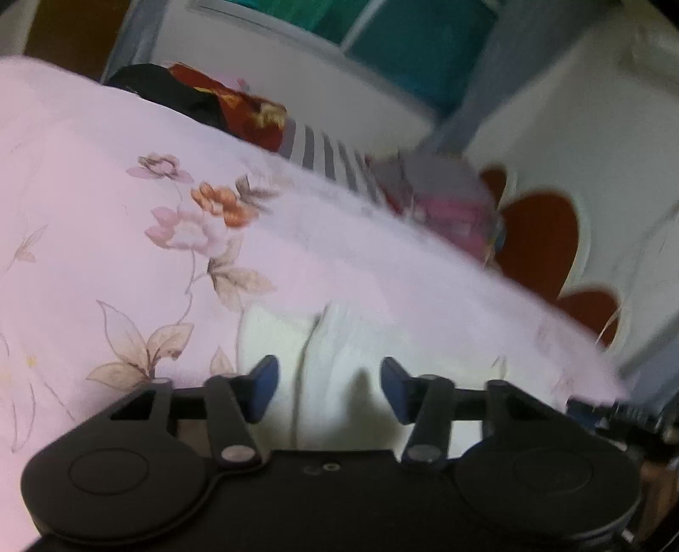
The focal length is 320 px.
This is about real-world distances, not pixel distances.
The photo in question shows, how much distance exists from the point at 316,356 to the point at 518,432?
0.425ft

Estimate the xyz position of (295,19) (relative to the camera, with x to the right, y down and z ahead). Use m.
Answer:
(-0.196, -1.361, 1.154)

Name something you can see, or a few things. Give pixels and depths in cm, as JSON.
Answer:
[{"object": "floral sheet", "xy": [106, 212], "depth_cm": 15.4}]

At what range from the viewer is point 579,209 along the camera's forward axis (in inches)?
42.76

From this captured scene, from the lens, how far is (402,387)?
116 millimetres

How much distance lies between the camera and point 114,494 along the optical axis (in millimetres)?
39

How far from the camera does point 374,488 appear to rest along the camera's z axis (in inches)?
2.02

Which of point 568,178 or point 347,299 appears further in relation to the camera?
point 568,178

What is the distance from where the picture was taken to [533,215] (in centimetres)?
133.4

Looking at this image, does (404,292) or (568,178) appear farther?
(568,178)

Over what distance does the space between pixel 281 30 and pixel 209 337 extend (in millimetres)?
1684

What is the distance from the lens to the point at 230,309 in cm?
17.1

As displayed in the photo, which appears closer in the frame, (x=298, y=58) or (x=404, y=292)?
(x=404, y=292)

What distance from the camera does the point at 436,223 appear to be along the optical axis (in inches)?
49.52

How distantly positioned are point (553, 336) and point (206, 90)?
1269 millimetres

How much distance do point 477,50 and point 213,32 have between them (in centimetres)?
146.4

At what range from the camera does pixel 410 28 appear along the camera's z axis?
123.5 centimetres

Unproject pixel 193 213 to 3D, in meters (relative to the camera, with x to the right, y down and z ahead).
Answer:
(-0.096, -0.052, 0.196)
